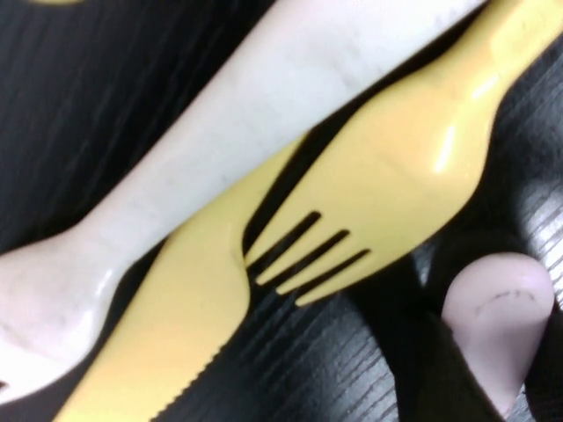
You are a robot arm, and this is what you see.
### Guess how far the cream handle at pixel (265, 105) is from the lens.
Approx. 6.5 centimetres.

### Please estimate how far the point at (106, 18) lies from the point at (23, 64).
Approx. 1.3 centimetres.

### Compute the depth of the yellow knife at pixel (177, 326) in camera coordinates.
Approx. 8.5 centimetres.

### Where along the depth axis is the point at (515, 28), counting from the camera?
Approx. 6.5 centimetres.

### How far away from the viewer does the yellow fork at pixel (405, 176) sit?
Approx. 7.2 centimetres.

### Estimate depth: the point at (23, 64).
Approx. 7.3 centimetres.

### If you stretched a string from the yellow fork at pixel (405, 176) straight to the cream handle at pixel (265, 105), how long would it be?
Approx. 2.2 centimetres.

